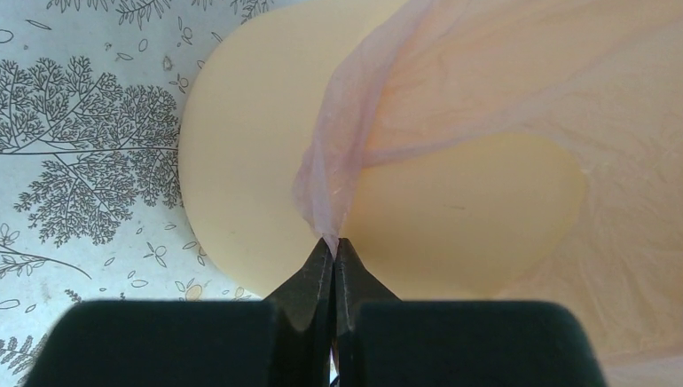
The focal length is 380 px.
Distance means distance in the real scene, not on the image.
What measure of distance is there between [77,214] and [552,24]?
216 mm

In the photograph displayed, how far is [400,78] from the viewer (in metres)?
0.140

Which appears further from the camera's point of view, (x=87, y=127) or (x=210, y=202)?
(x=210, y=202)

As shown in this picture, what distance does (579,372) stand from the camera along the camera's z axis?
3.1 cm

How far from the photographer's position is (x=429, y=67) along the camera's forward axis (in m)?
0.138

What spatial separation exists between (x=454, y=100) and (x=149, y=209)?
174mm

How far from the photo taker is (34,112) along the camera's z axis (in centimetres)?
16.2

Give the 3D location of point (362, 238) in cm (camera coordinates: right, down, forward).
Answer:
(0.8, 1.7, 14.9)

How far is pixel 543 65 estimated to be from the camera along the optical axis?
12.7 centimetres

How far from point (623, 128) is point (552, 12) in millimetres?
44

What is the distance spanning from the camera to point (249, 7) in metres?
0.257

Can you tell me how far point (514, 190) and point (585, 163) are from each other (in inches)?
0.95

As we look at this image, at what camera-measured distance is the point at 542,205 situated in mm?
128

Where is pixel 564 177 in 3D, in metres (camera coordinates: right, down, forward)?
(0.074, -0.005, 0.126)

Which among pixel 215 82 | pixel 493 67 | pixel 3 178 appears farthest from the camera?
pixel 215 82

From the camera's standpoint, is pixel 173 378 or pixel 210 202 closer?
pixel 173 378

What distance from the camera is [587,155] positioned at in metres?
0.125

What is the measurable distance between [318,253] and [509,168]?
0.071 meters

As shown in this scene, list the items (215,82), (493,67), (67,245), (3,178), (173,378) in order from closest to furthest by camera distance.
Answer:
(173,378) → (493,67) → (3,178) → (67,245) → (215,82)

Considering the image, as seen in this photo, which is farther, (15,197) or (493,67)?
(15,197)

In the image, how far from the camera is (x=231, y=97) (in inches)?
7.96

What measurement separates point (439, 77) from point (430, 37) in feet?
0.048

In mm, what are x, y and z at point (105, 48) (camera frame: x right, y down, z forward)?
(-115, -71, 184)
